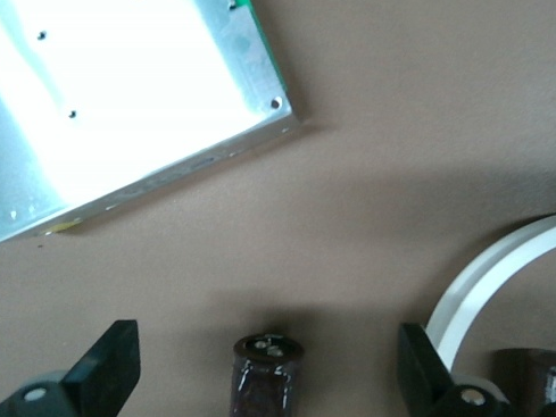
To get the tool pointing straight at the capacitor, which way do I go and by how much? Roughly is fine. left by 0 cm / down by 2 cm
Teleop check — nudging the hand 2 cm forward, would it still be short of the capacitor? no
